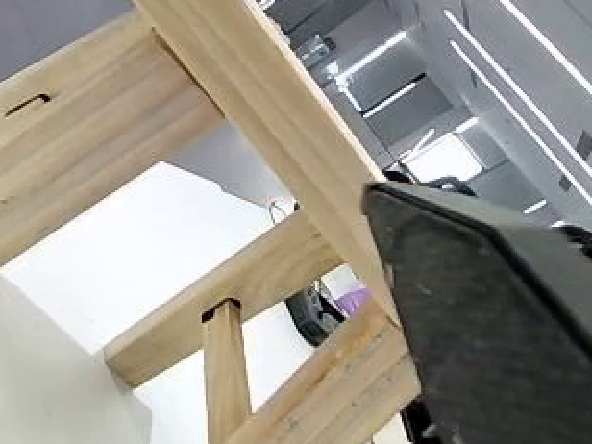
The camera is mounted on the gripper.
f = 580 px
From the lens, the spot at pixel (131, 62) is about 20.4 centimetres away.
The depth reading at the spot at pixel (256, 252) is 36.6 centimetres.
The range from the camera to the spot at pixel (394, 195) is 8.9 centimetres.
